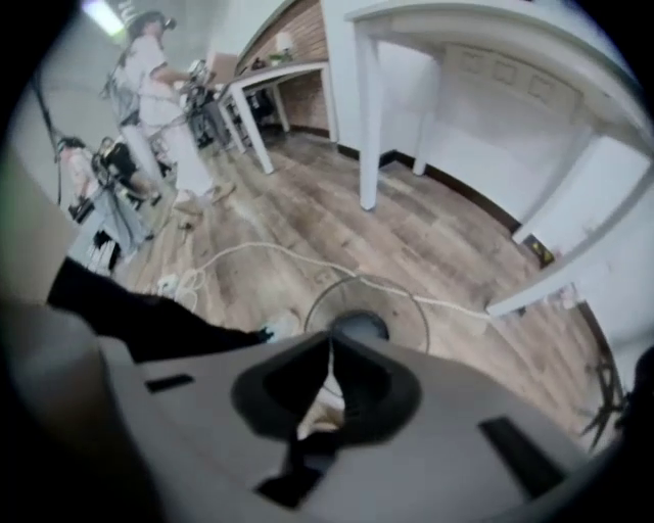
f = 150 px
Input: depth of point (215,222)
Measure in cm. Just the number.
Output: 97.6
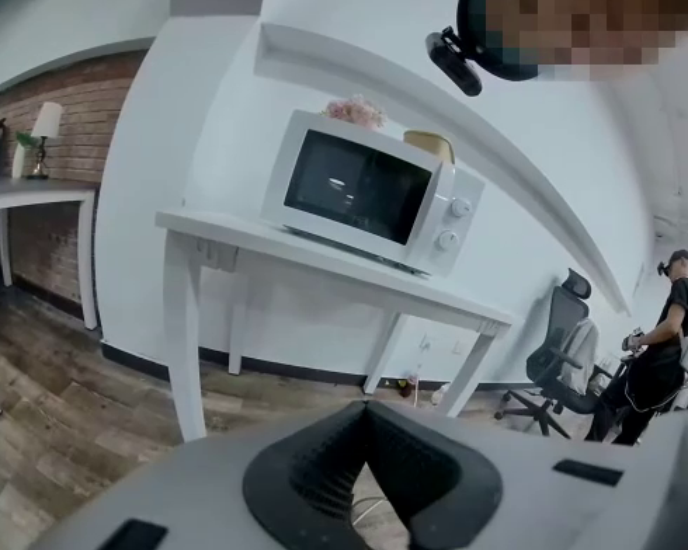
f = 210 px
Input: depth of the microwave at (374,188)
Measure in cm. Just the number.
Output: 41.5
